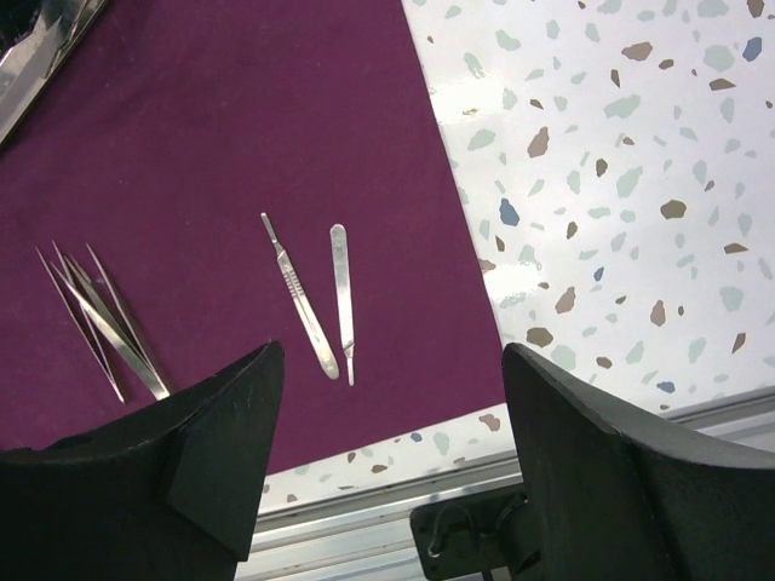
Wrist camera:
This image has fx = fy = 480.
Tell me whether the jaws would still fall short of the thin silver instrument at (310, 323) once pushed 8.4 in along their axis.
Answer:
no
How big is the sideways gap from the hand to the thin silver instrument at (310, 323), and which way?
Answer:
2.5 in left
